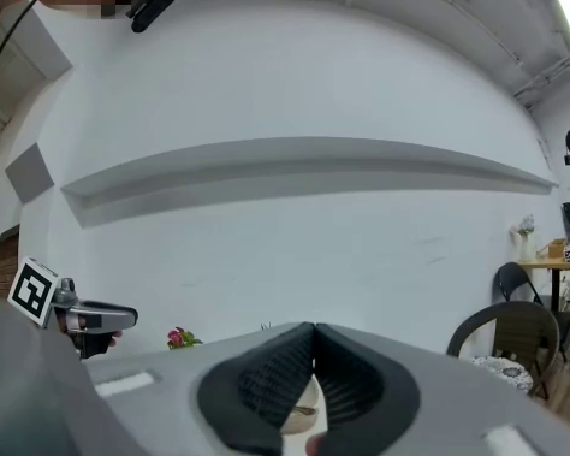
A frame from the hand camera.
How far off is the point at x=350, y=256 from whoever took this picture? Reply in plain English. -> About 69 cm from the camera.
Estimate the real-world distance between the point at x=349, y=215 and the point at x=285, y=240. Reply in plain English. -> Somewhere around 28 cm.
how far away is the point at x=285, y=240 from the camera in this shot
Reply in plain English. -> The camera is 69 cm from the point at x=285, y=240.
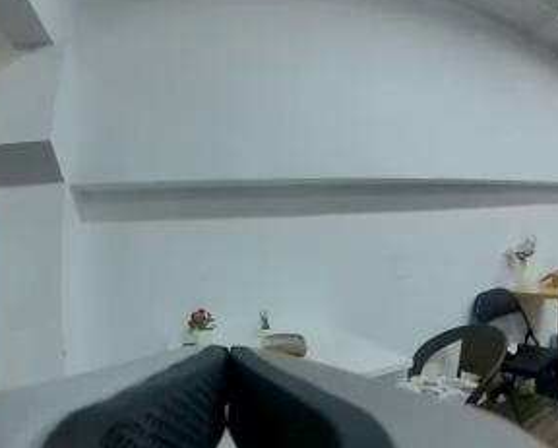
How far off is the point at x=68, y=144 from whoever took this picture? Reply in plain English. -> About 107 cm from the camera.
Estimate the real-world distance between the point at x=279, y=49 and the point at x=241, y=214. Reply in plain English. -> Somewhere around 94 cm.
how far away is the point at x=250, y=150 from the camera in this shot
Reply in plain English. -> The camera is 133 cm from the point at x=250, y=150.
